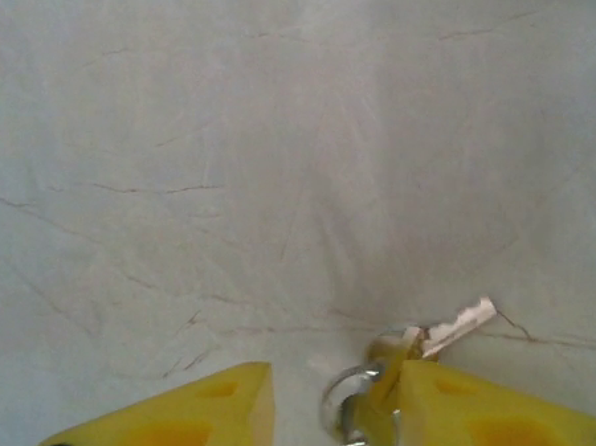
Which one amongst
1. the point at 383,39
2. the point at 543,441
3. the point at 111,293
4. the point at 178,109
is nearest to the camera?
the point at 543,441

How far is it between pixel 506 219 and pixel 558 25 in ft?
0.107

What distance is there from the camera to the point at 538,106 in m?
0.083

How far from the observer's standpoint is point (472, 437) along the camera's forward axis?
0.232 ft

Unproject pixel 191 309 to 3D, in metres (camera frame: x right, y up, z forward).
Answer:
(-0.026, -0.021, 0.129)

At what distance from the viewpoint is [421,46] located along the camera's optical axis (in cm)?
9.1

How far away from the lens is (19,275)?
163mm

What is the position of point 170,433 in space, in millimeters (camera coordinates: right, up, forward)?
(-18, -29, 75)

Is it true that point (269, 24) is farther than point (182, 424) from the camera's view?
Yes

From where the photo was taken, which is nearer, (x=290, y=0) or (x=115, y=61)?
(x=290, y=0)

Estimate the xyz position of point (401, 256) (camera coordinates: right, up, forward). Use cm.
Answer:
(2.0, -0.6, 9.9)

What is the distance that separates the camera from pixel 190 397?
79 millimetres

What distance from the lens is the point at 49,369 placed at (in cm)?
16.2

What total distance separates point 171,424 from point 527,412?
0.049 meters

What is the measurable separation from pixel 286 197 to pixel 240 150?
15 mm

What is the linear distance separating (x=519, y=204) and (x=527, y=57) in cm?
2.5

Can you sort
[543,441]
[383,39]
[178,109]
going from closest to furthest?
[543,441] < [383,39] < [178,109]

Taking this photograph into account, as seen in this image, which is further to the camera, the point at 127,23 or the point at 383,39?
the point at 127,23

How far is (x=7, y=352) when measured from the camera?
17.2 cm

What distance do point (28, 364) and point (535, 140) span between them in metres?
0.159

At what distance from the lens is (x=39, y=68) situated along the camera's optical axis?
145mm

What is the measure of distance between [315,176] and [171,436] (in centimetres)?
5.4

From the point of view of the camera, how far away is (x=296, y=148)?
107mm
